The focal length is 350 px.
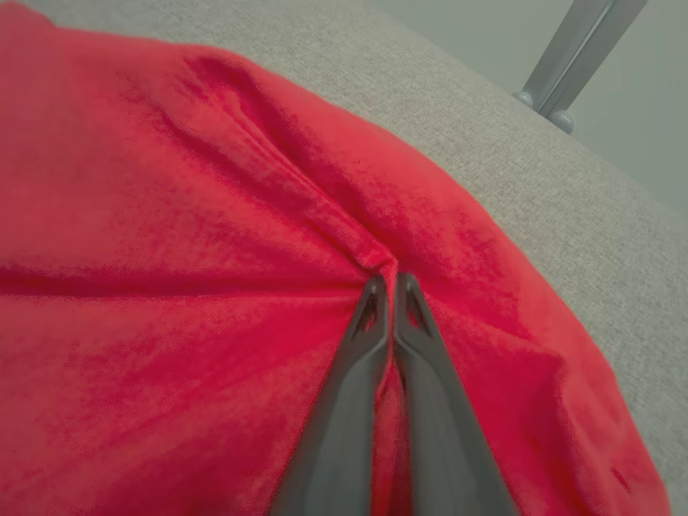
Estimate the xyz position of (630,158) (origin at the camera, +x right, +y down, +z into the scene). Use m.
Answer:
(0.401, -0.140, 0.456)

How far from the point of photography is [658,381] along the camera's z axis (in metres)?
0.125

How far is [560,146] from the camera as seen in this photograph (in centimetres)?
21.9

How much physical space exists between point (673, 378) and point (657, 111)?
45.1cm

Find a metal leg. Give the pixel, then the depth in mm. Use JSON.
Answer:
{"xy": [575, 58], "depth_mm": 439}

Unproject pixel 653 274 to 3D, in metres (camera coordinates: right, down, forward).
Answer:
(0.153, 0.008, 0.160)

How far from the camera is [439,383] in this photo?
68mm

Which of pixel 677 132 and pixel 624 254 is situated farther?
pixel 677 132

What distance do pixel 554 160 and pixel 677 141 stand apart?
37.4cm

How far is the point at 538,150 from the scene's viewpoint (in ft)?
0.667

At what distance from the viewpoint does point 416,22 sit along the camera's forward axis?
53.8 cm

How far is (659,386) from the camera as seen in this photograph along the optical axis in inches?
4.85

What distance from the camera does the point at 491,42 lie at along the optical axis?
48.6 centimetres

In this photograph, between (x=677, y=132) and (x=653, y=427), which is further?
(x=677, y=132)

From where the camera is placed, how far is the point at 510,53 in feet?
1.573

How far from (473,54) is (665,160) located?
0.305 m

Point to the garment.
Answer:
(134,286)

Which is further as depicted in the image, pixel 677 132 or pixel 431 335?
pixel 677 132

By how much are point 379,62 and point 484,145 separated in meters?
0.085
